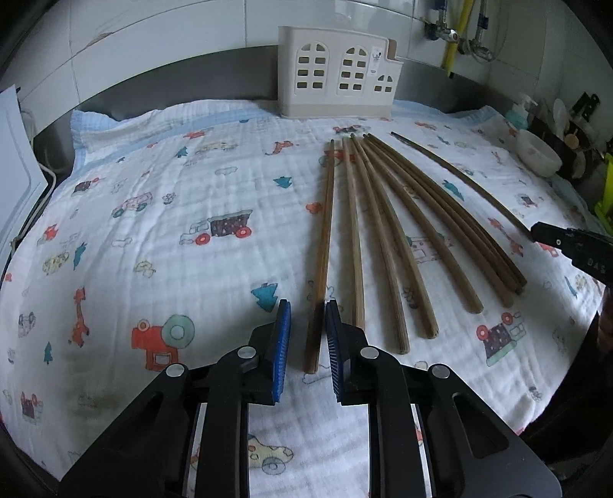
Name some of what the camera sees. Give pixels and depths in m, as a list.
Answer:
- white quilted cloth (191, 171): 0.213 m
- loose fan (402, 237): 0.161 m
- cream utensil holder (337, 73): 0.260 m

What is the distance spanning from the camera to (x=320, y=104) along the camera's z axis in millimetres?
296

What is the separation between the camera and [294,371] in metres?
0.106

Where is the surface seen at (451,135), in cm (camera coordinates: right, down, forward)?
(25.6, -20.1, 33.0)

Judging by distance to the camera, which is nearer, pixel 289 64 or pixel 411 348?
pixel 411 348

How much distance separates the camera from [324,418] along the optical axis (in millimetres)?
91

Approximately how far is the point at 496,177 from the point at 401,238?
9.52 inches

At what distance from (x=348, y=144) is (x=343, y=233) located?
14.4cm

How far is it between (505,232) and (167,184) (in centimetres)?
34.5

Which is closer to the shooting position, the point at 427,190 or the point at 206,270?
the point at 206,270

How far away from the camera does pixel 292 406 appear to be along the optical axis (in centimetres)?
9.4

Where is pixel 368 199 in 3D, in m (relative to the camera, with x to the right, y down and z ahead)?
(0.049, -0.039, 0.187)

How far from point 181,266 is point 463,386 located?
6.39 inches

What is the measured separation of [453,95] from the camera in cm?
41.3

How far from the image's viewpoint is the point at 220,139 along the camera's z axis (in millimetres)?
261

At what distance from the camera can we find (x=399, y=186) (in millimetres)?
198

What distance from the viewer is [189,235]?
15.9 centimetres

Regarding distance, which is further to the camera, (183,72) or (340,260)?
(183,72)
